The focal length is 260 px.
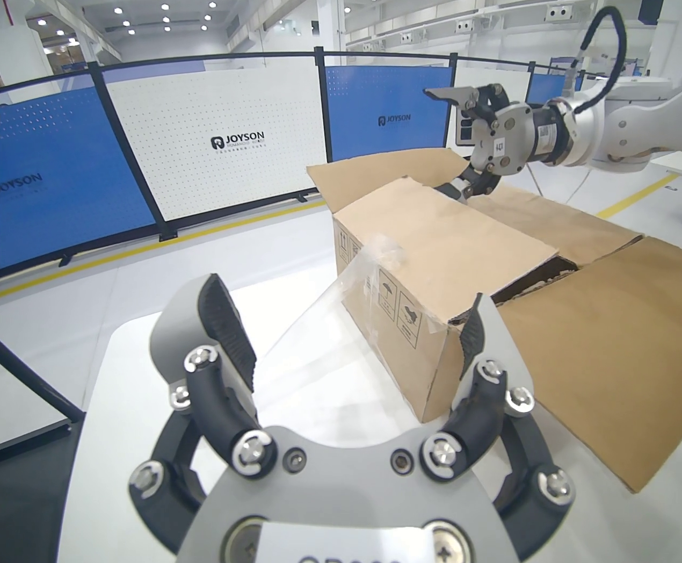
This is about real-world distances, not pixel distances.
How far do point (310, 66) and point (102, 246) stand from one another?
6.810ft

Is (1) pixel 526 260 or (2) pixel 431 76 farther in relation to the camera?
(2) pixel 431 76

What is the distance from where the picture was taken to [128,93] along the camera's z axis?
5.005ft

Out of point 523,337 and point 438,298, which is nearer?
point 523,337

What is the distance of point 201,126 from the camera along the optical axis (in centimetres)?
179.4

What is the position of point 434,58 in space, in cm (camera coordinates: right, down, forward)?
(89.1, -214.1, 231.9)

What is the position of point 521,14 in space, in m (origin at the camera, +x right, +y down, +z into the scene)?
(4.218, -6.309, 5.197)

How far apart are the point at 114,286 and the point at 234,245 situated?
0.76 meters

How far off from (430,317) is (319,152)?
240.3 cm

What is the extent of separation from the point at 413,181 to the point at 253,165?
81.61 inches

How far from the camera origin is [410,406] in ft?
0.98

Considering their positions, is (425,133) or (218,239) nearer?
(218,239)

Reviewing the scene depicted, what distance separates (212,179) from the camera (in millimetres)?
1999

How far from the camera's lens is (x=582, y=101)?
238 millimetres

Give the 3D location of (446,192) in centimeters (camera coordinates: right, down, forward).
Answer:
(13.1, -11.1, 31.4)

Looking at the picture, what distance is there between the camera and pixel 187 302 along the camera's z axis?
8.7 centimetres

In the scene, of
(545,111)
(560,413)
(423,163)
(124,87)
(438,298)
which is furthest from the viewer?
(124,87)

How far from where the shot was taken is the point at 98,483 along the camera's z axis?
0.26 meters

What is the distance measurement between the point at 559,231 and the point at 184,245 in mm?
2160

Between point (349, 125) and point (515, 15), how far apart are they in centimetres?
704.1

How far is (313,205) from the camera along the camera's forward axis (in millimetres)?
2365

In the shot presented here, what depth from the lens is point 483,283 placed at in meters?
0.21

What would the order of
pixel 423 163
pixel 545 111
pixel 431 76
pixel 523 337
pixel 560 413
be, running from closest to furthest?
pixel 560 413 < pixel 523 337 < pixel 545 111 < pixel 423 163 < pixel 431 76
